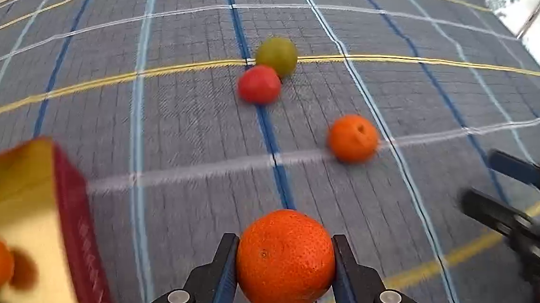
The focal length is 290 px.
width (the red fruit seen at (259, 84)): 4 centimeters
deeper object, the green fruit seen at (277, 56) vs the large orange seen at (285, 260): The green fruit
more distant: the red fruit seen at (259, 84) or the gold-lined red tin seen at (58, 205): The red fruit
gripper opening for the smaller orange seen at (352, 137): 4 centimeters
